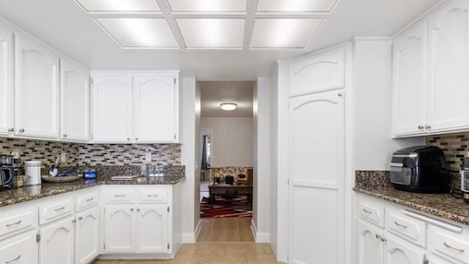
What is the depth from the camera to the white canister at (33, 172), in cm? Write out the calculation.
Opposite edges: (32, 159), (32, 185)
Physical size across the view ≈ 25.2 cm
Apparent size = 185 - 159 = 26 px
Focal length ≈ 260 px
Distance from the camera = focal length * physical size / apparent size = 260 * 25.2 / 26 = 252.0 cm
